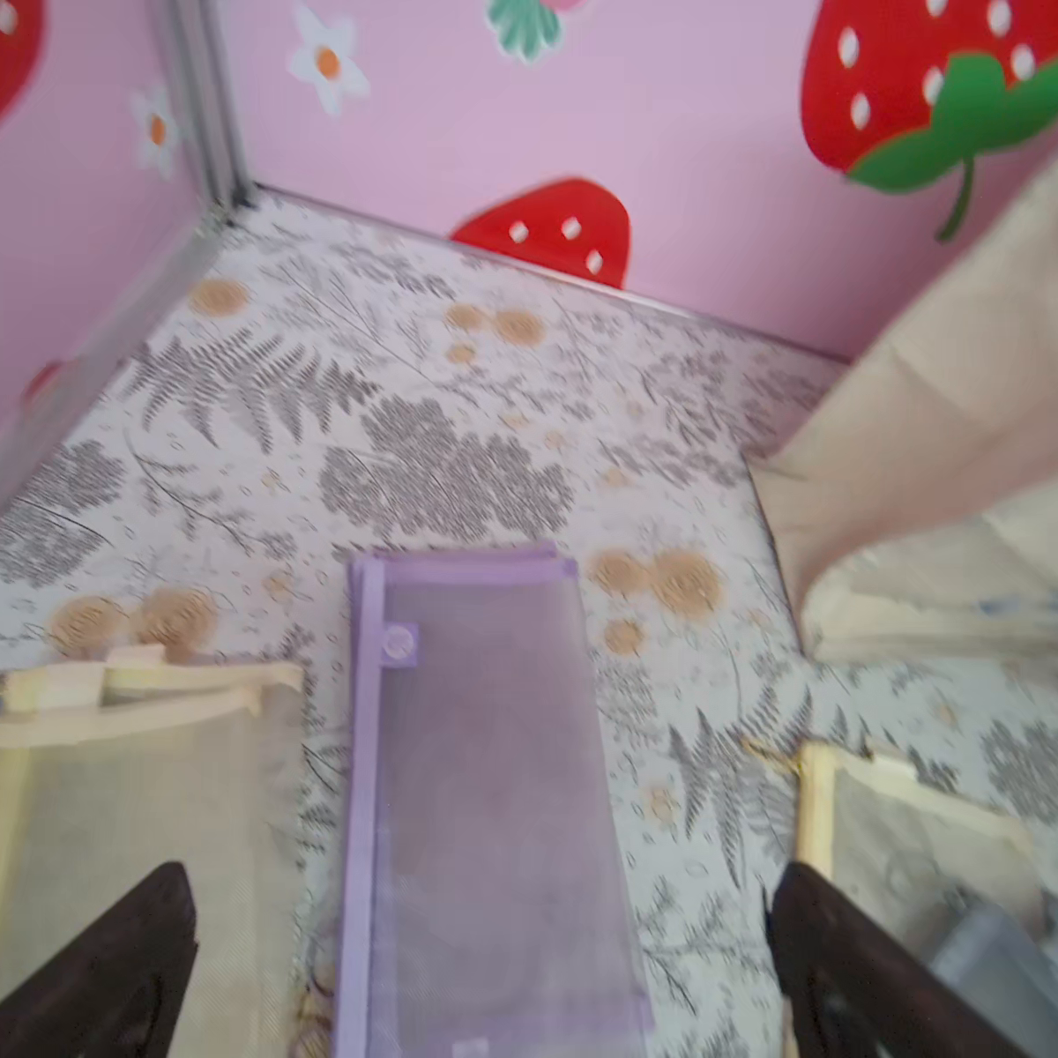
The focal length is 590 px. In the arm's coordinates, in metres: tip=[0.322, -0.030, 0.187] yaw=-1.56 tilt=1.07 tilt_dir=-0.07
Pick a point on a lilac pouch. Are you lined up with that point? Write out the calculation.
Lilac pouch: at (490, 953)
Where the gripper would land if lowered vertically: (432, 941)
Offset right in the image ≈ 0.024 m
Offset up in the image ≈ -0.003 m
Image right, in the arm's axes = (cos(yaw), sin(yaw)) = (cos(-1.56), sin(-1.56)) = (0.011, -1.000)
Image up, in the arm's axes = (-sin(yaw), cos(yaw)) = (1.000, 0.011)
Move = offset right · image right + offset up · image up = 0.024 · (0.011, -1.000) + (-0.003) · (1.000, 0.011) = (-0.003, -0.024) m
New position = tip + move = (0.322, -0.030) + (-0.003, -0.024) = (0.319, -0.054) m
Length of the move = √((-0.003)² + (-0.024)²) = 0.024 m
Lined up (within 0.02 m)? 0.024 ≥ 0.02, so no
